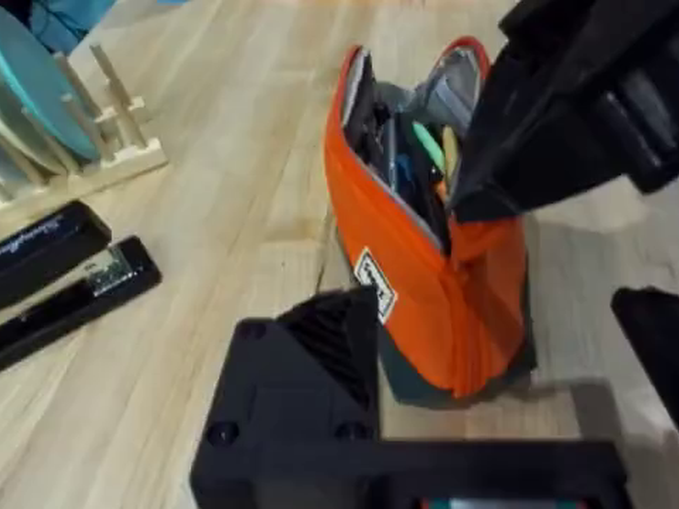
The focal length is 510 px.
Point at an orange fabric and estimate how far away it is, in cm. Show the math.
Position in the image: (454, 324)
Edges: (326, 143), (518, 349)
Apparent size = √((518 − 326)² + (349 − 143)²) = 282 px
True size ≈ 13.3 cm
Depth = focal length × true size / apparent size = 510 × 13.3 / 282 = 24.1 cm
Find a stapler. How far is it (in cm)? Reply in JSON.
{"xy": [45, 282], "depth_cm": 29.0}
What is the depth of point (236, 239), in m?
0.351
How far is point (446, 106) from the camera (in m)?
0.349
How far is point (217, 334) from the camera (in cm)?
30.6
